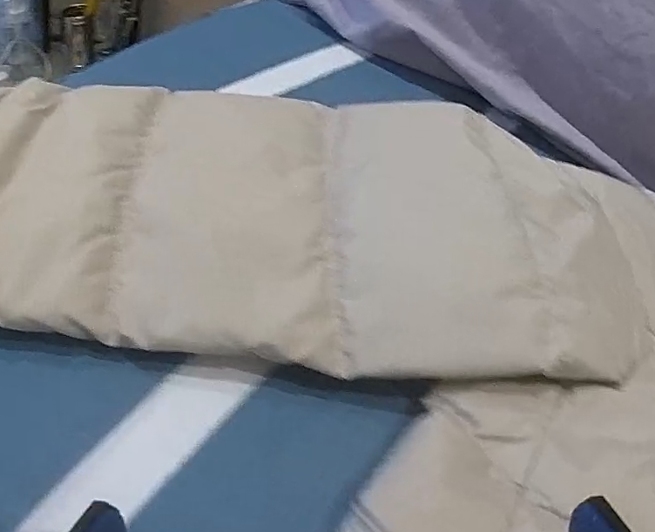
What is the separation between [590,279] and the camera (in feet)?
0.811

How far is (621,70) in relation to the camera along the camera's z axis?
0.352 meters

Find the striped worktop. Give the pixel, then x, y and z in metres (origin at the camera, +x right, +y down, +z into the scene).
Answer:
(23, 418), at (-0.118, 0.053, 0.176)

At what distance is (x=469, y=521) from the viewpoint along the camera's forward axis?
0.550 feet

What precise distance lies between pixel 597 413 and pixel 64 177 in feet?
0.863

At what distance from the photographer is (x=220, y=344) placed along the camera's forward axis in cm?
20.0

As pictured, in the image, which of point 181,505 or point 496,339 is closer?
point 181,505

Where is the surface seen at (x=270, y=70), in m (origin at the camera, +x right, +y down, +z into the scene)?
(-0.042, -0.144, 0.375)

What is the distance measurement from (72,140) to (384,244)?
0.525 feet

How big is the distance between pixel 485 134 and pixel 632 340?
146 millimetres

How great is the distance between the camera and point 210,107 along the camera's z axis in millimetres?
287

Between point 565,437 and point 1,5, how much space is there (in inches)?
33.57

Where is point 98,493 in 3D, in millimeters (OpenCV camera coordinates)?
(-83, 78, 167)

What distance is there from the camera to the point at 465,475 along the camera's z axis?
181mm

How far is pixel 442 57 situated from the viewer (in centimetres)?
39.5

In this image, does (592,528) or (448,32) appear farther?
(448,32)

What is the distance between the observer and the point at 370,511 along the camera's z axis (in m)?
0.167

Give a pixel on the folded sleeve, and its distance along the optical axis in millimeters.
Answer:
(214,226), 232 millimeters

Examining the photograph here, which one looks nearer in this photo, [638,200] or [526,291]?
[526,291]
